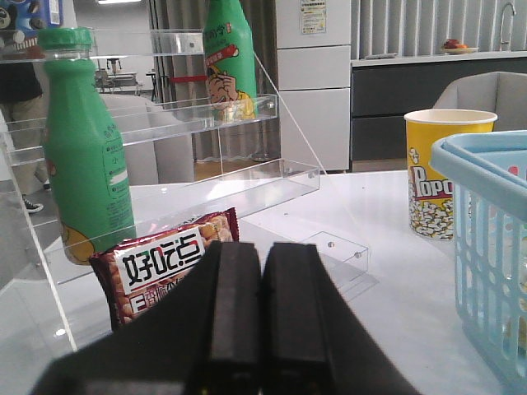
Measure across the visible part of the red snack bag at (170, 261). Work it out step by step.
Real span: about 13.4 cm
Edges: (105, 292), (237, 231)
Span in the image = sqrt((237 - 105)^2 + (292 - 231)^2) = 145 px
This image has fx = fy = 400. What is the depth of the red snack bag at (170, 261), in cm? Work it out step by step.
Depth = focal length * real span / span in the image = 400 * 13.4 / 145 = 37.0 cm
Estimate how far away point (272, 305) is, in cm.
8.2
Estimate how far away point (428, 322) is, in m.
0.42
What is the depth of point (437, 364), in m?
0.36
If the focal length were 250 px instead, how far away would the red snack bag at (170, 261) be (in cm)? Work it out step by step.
Depth = focal length * real span / span in the image = 250 * 13.4 / 145 = 23.1 cm
